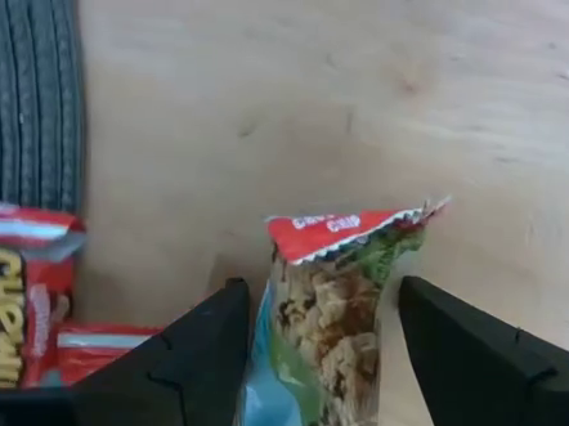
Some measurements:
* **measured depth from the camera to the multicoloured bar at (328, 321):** 8.6 cm
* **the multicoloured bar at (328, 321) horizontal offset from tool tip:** 0.4 cm left
